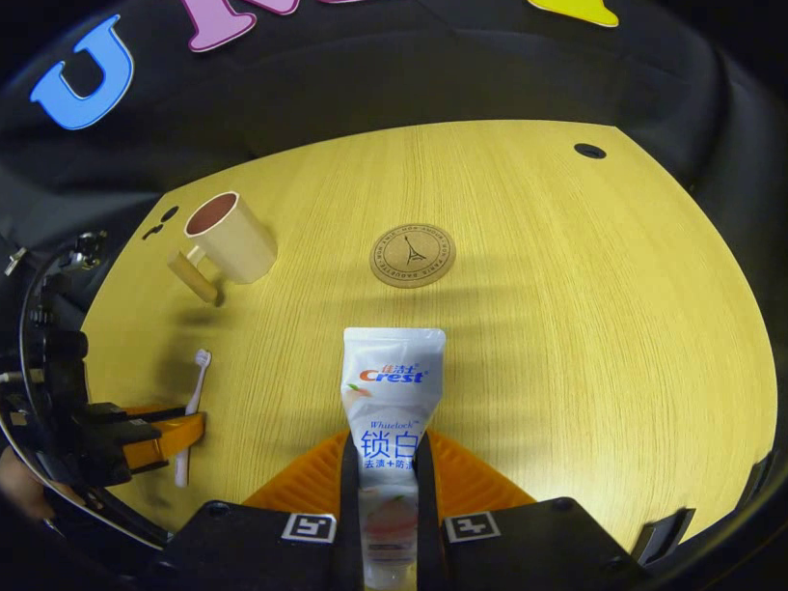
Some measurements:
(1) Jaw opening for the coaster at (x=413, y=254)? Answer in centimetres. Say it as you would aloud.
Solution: nine centimetres
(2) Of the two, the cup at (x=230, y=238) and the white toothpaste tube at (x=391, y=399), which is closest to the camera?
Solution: the white toothpaste tube
